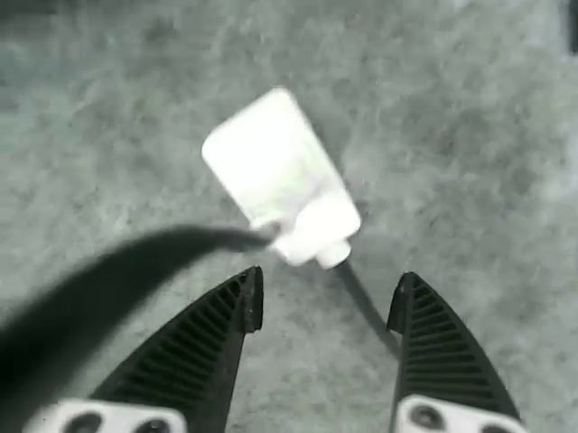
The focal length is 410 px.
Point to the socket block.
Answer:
[280, 177]

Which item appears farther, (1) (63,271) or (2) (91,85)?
(1) (63,271)

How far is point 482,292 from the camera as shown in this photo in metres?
0.162

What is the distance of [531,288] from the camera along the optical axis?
163 millimetres

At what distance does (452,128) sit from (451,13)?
0.115ft

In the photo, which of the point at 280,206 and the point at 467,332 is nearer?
the point at 467,332

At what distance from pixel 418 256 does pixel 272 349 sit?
0.227ft

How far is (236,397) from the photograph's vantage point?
0.173 meters

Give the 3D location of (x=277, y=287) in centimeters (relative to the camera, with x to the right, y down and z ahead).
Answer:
(-0.7, 2.7, 15.5)

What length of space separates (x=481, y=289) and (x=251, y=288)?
97mm

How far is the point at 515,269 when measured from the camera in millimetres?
159

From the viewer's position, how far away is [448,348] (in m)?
0.095

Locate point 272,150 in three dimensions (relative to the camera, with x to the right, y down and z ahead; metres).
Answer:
(-0.008, -0.022, 0.132)

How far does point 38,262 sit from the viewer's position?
0.477ft

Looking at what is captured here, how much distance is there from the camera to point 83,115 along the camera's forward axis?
0.128 metres

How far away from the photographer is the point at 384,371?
173mm

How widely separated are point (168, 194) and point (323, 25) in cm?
7.4

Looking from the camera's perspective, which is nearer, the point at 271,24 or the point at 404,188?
the point at 271,24
